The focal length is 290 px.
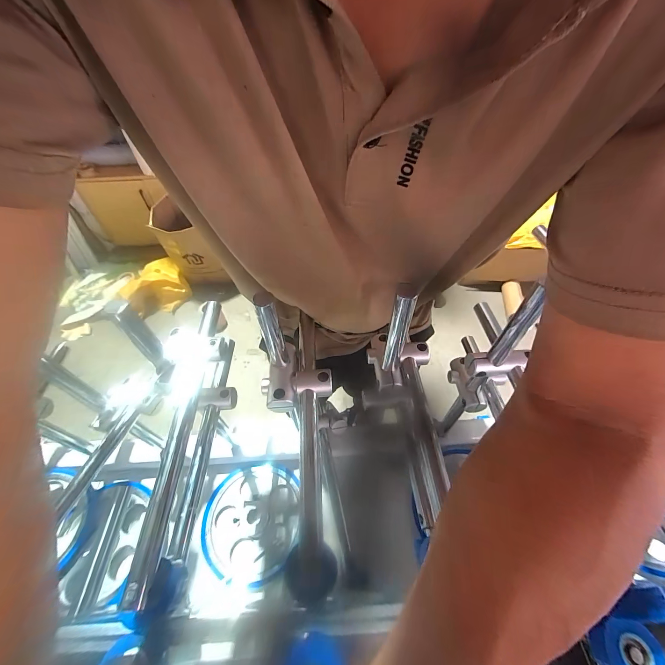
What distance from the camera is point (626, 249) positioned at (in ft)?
0.393

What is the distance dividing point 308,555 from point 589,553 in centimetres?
51.1

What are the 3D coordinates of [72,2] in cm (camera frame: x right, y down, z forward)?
(-9.7, -12.4, 10.9)

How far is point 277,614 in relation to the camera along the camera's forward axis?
45.3 cm

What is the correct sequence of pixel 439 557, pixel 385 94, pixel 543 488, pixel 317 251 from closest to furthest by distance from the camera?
pixel 385 94, pixel 543 488, pixel 439 557, pixel 317 251

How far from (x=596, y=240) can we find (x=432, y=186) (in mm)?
82

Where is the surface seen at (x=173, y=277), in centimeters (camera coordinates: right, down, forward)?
(-92.4, -32.1, 168.2)

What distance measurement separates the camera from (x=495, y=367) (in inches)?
15.04

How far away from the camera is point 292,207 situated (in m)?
0.199

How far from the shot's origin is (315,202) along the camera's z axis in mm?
191

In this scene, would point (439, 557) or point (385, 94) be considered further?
point (439, 557)

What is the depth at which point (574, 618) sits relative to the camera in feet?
0.465

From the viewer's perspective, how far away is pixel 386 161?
159 mm

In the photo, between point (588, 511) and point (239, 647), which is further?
point (239, 647)

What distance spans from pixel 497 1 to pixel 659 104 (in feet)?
0.234

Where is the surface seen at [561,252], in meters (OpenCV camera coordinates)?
(0.115, -0.040, 0.146)

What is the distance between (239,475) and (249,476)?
0.062 feet

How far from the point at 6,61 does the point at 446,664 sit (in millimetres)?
330

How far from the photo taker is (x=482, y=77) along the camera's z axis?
0.110m

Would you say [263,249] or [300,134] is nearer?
[300,134]

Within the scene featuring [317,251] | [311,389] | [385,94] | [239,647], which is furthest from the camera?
[239,647]

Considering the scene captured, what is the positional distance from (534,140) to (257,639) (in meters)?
0.643

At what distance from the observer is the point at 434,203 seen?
173 millimetres
